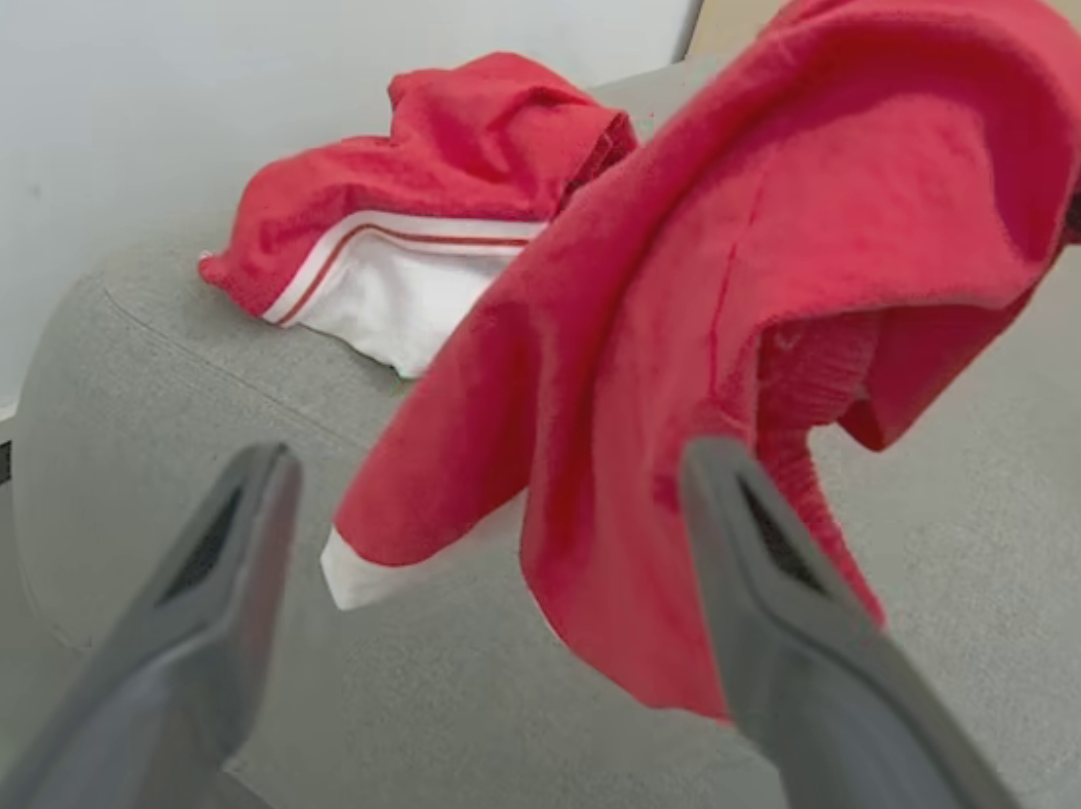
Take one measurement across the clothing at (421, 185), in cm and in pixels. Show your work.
Actual size: about 17.9 cm
Edges: (290, 324), (537, 64)
Size in pixels = sqrt((537 - 290)^2 + (324 - 64)^2) = 359 px
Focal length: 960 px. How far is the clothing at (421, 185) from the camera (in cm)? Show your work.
Depth = focal length * actual size / size in pixels = 960 * 17.9 / 359 = 47.9 cm
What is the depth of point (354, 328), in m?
0.449
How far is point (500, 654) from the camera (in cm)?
38.8
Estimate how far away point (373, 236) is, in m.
0.450
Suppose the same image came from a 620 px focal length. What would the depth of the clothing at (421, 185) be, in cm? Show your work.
Depth = focal length * actual size / size in pixels = 620 * 17.9 / 359 = 30.9 cm
